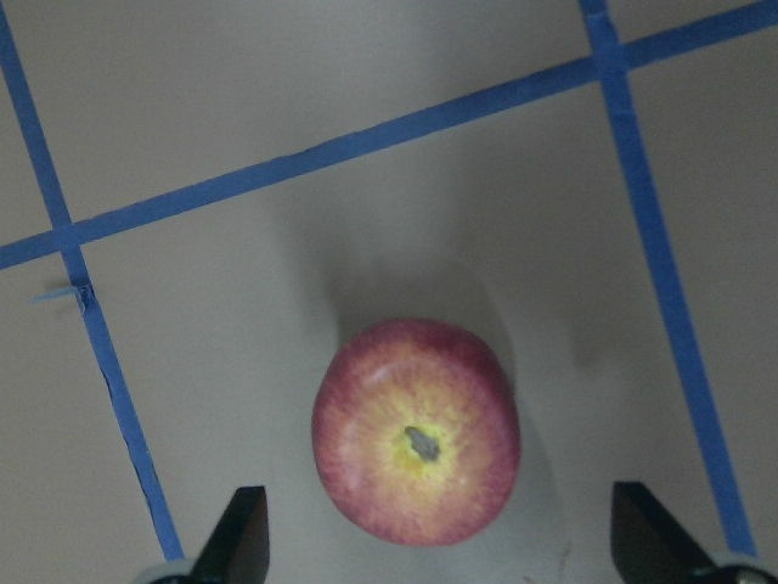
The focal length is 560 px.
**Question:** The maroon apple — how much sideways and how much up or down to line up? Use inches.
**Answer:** 0.2 left, 0.2 up

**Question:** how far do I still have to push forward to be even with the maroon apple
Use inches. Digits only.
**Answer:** 1.1

